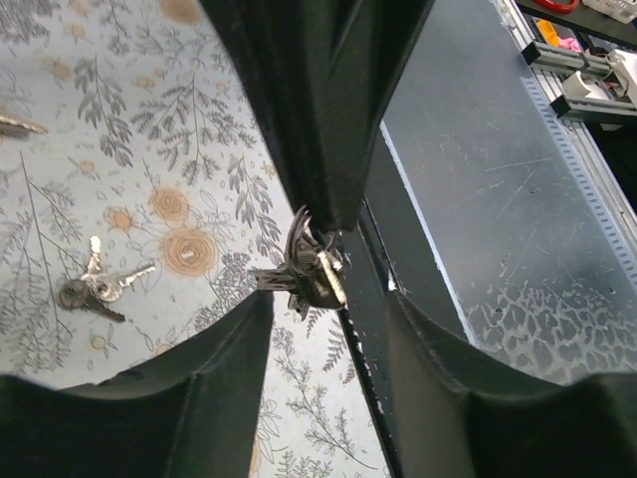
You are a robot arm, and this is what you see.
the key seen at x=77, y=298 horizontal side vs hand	left
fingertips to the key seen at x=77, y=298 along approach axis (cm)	7
